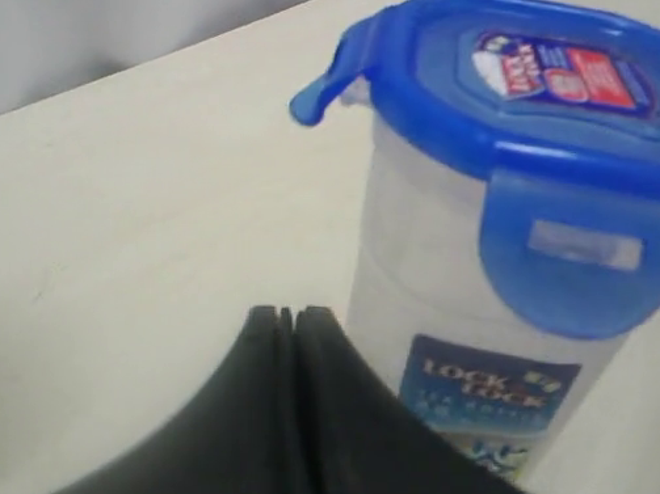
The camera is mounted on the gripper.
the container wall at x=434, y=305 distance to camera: 14.9 centimetres
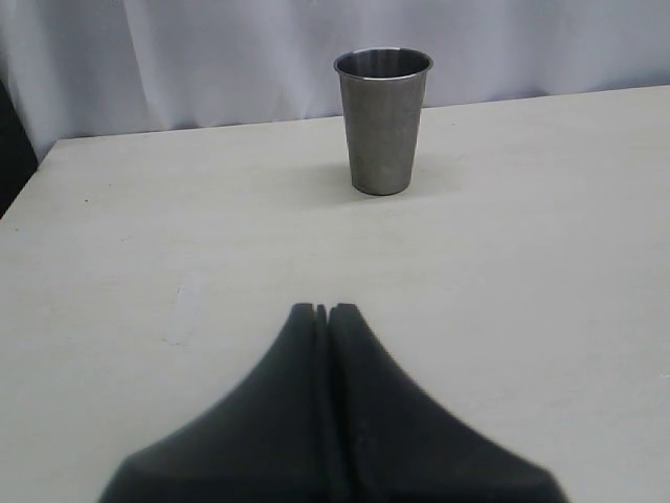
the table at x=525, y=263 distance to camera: 41.0 centimetres
